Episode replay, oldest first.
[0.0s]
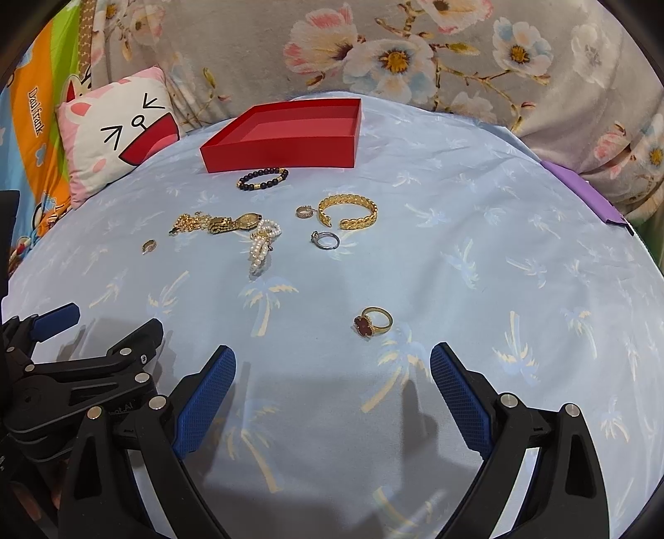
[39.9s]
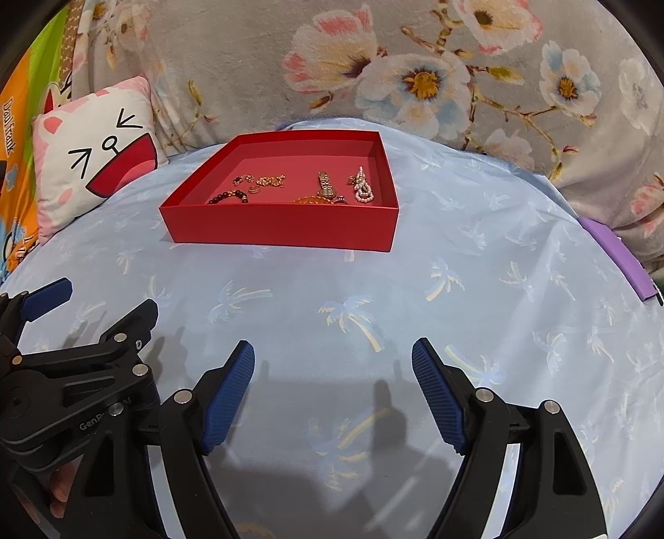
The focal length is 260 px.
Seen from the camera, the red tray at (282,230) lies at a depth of 23 cm.
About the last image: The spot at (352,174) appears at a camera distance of 35 cm.
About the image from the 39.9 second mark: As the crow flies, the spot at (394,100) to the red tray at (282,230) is 37 cm.
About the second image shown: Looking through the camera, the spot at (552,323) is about 17 cm away.
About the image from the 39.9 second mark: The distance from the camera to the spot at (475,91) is 32 cm.
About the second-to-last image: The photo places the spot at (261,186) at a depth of 30 cm.
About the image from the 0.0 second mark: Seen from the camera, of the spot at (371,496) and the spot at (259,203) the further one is the spot at (259,203).
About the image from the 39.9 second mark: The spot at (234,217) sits 22 cm from the camera.
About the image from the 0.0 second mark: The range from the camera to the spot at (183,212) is 27 cm.
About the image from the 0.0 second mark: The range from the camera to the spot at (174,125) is 51 cm.
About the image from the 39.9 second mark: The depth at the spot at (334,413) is 13 cm.
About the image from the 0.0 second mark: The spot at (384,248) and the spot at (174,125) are 68 cm apart.
